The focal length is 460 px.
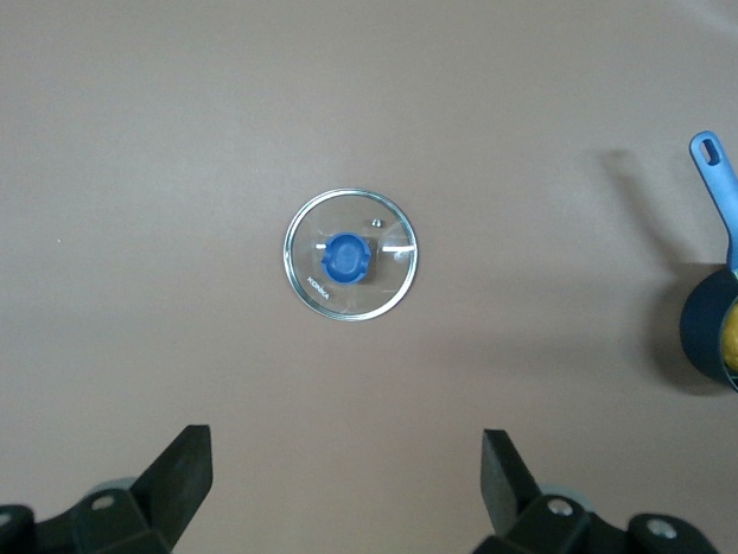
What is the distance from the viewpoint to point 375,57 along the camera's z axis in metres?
0.58

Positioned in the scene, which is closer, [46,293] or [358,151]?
[358,151]

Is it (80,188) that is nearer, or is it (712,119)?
(712,119)

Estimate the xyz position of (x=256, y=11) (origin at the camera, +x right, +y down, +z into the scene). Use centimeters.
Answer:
(-14.1, -33.5, 58.1)

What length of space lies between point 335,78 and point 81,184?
1.197ft

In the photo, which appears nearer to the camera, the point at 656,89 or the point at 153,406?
the point at 656,89

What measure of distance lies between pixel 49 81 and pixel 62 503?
585mm

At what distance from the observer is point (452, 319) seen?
60.4 cm

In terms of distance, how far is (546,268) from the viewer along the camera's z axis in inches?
23.27

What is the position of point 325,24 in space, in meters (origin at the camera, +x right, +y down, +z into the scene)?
(-0.054, -0.317, 0.578)

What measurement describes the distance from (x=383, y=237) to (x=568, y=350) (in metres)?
0.29

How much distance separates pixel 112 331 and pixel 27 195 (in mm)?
213

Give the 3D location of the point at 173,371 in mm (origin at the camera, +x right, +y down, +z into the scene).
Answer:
(-268, 131, 633)

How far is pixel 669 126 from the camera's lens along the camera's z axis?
22.24 inches

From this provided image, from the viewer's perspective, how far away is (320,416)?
62.7 cm

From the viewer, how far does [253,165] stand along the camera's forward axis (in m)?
0.60

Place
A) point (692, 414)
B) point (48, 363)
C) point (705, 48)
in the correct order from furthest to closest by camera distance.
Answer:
point (48, 363) > point (692, 414) > point (705, 48)

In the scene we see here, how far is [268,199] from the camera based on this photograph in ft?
1.98

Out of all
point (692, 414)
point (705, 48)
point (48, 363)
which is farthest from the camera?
point (48, 363)

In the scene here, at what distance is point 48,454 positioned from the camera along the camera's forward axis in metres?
0.66

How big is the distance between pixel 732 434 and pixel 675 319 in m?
0.18

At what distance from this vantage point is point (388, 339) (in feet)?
2.01

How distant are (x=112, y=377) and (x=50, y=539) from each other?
61.7 cm
